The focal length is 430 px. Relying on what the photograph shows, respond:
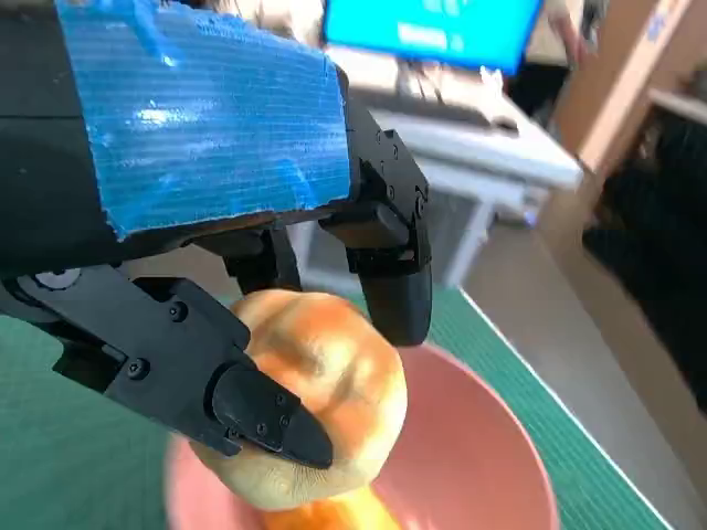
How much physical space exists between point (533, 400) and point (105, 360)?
419 millimetres

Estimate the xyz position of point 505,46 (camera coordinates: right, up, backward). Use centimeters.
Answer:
(43.1, 62.1, -120.8)

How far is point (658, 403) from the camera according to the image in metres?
1.604

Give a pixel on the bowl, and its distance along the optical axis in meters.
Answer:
(487,464), 0.271 meters

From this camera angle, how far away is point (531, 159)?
1065 millimetres

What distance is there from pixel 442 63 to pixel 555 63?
1057mm

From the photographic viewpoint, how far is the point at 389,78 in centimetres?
127.6

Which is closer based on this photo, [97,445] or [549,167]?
[97,445]

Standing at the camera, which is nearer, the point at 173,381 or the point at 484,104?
the point at 173,381

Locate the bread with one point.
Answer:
(319, 374)

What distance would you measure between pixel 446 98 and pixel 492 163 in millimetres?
339

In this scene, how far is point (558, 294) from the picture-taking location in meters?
2.134

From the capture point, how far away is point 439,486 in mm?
287

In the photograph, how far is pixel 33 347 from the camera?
0.341 metres

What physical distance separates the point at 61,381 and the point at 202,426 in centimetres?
29.3

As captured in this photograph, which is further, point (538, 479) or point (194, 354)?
point (538, 479)

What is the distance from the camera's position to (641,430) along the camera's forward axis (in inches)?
57.90

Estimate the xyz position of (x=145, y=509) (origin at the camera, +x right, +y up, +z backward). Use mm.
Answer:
(-125, -146, -259)

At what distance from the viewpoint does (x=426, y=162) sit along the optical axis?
106.7 centimetres
